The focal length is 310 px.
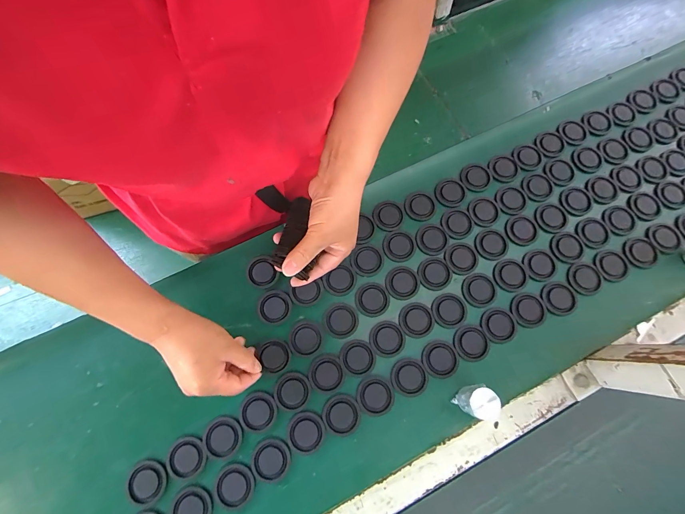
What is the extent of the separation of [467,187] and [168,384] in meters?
0.50

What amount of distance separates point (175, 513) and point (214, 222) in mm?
342

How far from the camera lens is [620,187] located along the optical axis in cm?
47.8

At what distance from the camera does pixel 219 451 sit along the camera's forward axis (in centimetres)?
37.9

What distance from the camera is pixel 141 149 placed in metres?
0.20

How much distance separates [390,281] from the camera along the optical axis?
43.7 centimetres

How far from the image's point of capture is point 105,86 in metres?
0.16

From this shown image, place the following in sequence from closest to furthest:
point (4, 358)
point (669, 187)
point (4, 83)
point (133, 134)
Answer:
1. point (4, 83)
2. point (133, 134)
3. point (4, 358)
4. point (669, 187)

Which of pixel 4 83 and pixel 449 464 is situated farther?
pixel 449 464

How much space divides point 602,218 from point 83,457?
764 mm

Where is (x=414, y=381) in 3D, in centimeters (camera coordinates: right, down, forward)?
(9.2, 15.9, 40.2)

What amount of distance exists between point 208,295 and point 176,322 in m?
0.10

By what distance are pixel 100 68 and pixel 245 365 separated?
1.006 feet

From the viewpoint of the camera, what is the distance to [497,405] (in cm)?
35.1

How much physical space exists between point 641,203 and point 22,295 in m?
1.82

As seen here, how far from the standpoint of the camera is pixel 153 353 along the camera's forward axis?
40.8 centimetres

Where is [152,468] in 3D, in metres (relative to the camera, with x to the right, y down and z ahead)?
(-0.224, 0.250, 0.371)

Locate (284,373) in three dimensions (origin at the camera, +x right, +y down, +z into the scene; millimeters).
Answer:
(-75, 150, 404)

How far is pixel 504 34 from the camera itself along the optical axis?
159.8 centimetres

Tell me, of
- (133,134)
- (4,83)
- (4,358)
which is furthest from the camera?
(4,358)

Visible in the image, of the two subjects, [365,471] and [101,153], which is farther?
[365,471]

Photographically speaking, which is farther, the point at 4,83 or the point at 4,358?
the point at 4,358

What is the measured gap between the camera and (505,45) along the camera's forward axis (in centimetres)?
159.5
